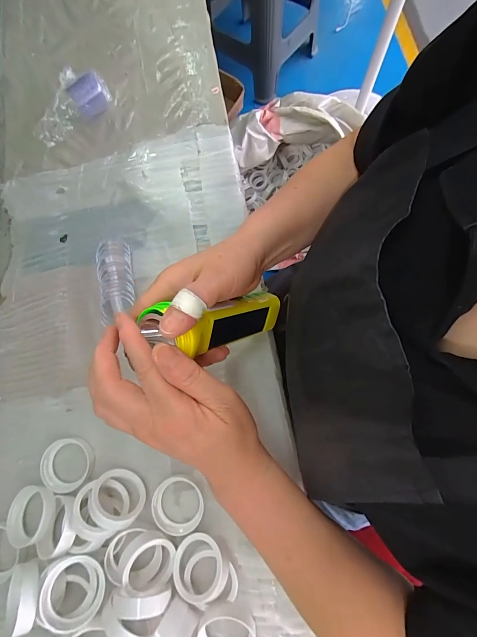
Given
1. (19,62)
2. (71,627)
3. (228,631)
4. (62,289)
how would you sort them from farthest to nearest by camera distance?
(19,62) → (62,289) → (228,631) → (71,627)

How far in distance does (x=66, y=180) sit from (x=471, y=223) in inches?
17.44

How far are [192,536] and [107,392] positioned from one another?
0.201 metres

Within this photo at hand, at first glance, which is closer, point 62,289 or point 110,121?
point 62,289

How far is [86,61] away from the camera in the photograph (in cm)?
43.9

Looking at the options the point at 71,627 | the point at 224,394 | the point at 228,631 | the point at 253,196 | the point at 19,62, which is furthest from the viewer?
the point at 253,196

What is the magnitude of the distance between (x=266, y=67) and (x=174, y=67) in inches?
36.93

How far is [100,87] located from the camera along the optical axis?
40.3 cm

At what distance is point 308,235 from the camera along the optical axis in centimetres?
32.8

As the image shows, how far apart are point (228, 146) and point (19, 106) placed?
28.3 centimetres

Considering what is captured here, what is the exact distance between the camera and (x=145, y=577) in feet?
1.028

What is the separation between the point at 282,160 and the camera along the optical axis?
3.263 ft

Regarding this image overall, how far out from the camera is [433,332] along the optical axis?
0.177m

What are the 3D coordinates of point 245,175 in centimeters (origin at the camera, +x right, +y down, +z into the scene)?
(1.8, -43.0, 97.0)

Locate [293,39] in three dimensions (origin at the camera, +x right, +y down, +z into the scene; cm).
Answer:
(19.0, -97.3, 112.5)

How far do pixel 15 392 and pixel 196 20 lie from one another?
1.816 feet

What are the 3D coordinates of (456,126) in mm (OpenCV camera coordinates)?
(122, -107, 184)

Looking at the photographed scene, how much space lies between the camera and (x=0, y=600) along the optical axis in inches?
12.18

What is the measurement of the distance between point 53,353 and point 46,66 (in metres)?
0.391

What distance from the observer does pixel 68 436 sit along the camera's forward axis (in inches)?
13.73

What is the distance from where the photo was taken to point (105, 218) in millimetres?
414

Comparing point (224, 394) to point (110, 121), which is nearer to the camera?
point (224, 394)
